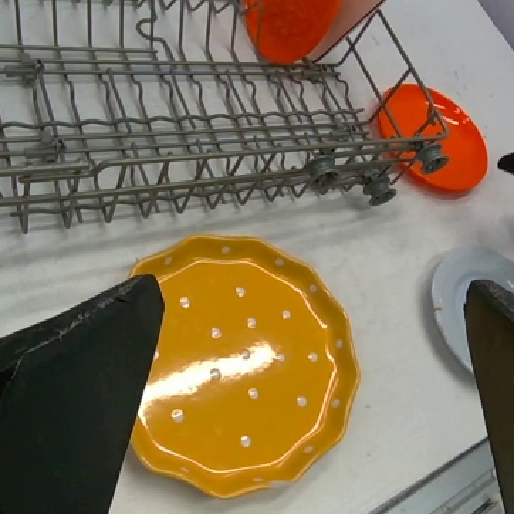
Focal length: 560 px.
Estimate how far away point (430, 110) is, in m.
0.541
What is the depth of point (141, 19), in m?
0.556
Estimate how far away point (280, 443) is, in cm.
40.4
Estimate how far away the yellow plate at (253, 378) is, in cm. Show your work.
Real size: about 19.1 cm
Edges: (244, 237), (246, 491)
Apparent size = sqrt((246 - 244)^2 + (491 - 237)^2) = 254 px
Depth = focal length * real size / apparent size = 560 * 19.1 / 254 = 42.1 cm
